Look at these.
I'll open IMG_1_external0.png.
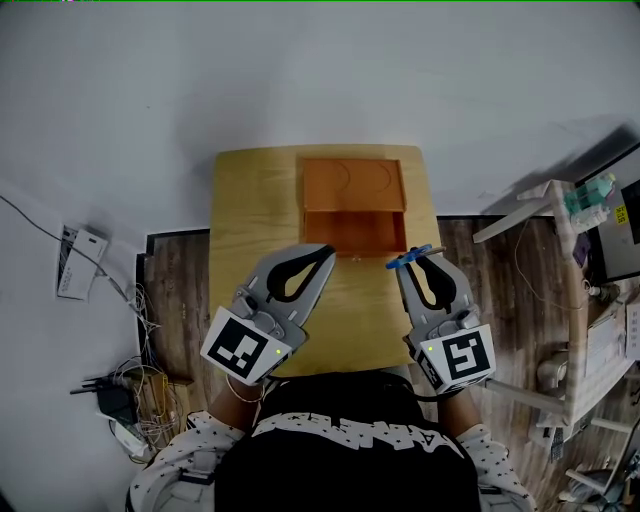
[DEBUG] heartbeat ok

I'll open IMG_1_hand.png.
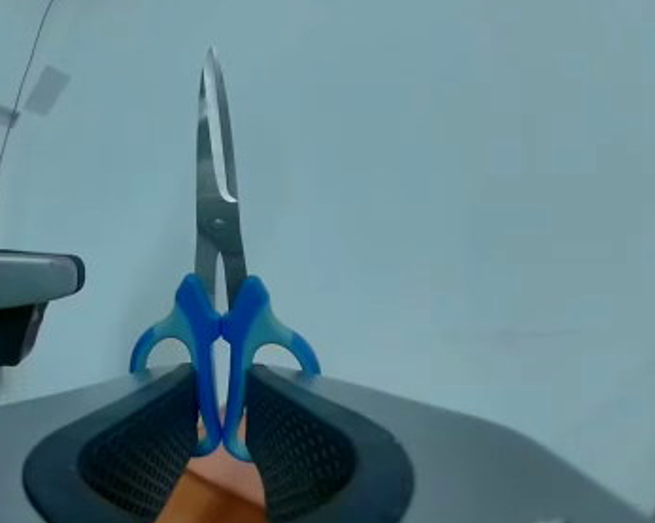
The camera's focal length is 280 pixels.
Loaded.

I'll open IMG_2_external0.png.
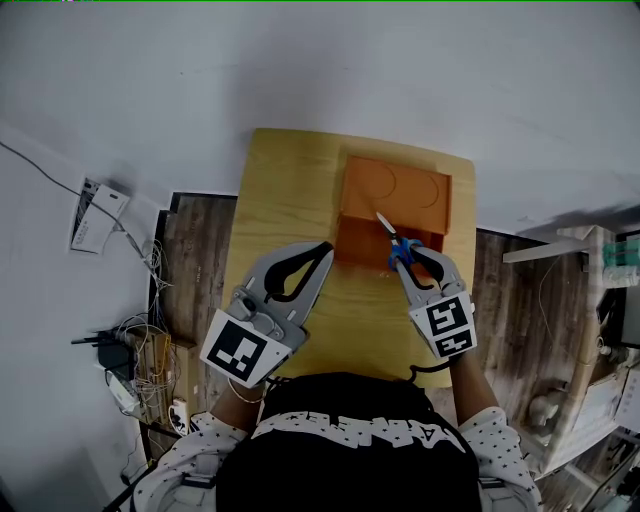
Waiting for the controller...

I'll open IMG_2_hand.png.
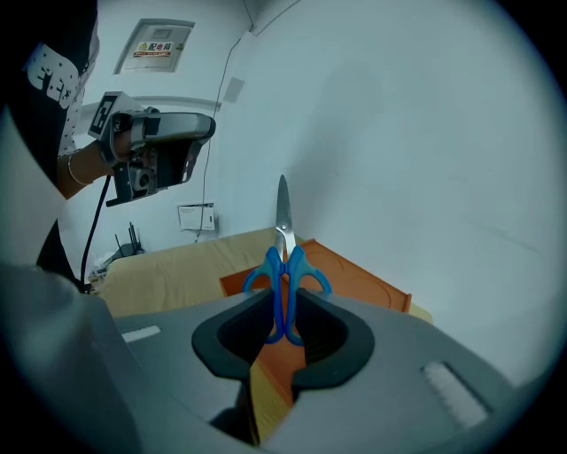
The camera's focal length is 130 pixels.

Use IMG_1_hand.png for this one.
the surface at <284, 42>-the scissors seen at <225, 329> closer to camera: the scissors seen at <225, 329>
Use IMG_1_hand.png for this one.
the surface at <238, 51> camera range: 50.3 centimetres
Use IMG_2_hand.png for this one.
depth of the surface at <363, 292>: 19.6 centimetres
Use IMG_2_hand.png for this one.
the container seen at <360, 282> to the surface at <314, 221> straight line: 24.5 centimetres
